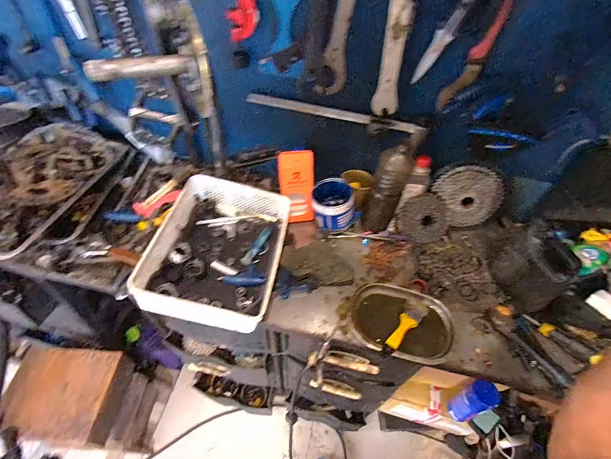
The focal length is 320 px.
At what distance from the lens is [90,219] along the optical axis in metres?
0.79

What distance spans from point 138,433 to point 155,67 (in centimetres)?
131.4

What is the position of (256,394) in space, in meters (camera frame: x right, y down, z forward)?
(-0.189, 0.642, 1.245)

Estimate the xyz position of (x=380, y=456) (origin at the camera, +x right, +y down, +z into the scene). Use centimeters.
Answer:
(28.6, 86.2, 121.7)

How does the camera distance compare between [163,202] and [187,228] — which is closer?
[187,228]

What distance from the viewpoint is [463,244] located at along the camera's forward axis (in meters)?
0.81

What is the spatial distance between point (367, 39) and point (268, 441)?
1.37 meters

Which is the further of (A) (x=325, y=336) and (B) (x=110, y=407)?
(B) (x=110, y=407)

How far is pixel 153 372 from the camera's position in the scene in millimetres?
1328

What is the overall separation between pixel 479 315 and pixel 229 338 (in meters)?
0.62

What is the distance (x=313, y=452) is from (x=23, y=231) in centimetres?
118.4

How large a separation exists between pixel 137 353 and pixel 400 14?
1.42 meters

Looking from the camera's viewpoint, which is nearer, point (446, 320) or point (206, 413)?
point (446, 320)

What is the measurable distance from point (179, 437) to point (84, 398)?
1.579 ft

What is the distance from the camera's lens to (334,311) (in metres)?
0.70

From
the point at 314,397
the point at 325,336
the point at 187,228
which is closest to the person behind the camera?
the point at 325,336

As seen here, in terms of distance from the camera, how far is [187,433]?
1.28 m

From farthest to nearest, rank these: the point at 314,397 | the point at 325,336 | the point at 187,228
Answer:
the point at 314,397 > the point at 187,228 > the point at 325,336

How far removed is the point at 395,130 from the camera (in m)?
0.69

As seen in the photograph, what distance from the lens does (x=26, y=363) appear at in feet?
3.42

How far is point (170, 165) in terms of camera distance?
0.93m

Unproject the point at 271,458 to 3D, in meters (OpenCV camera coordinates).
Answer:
(-0.127, 0.865, 1.209)

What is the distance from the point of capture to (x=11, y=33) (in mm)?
725
